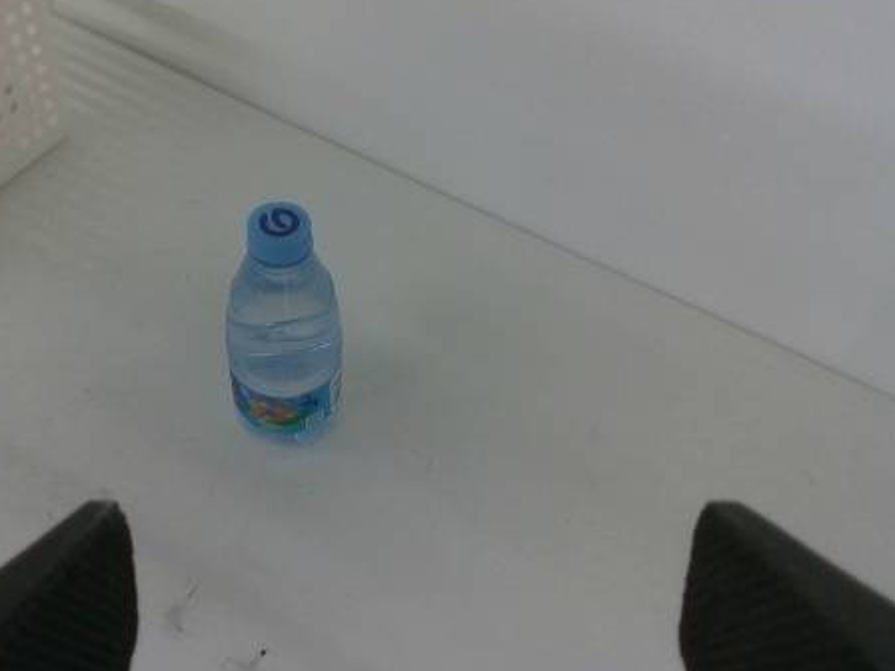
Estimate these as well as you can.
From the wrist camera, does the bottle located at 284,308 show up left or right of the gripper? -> left
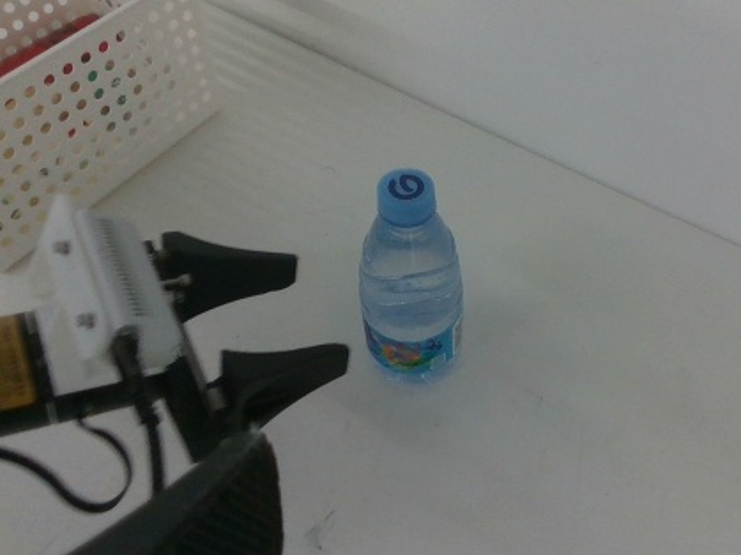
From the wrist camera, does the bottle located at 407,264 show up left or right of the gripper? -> left
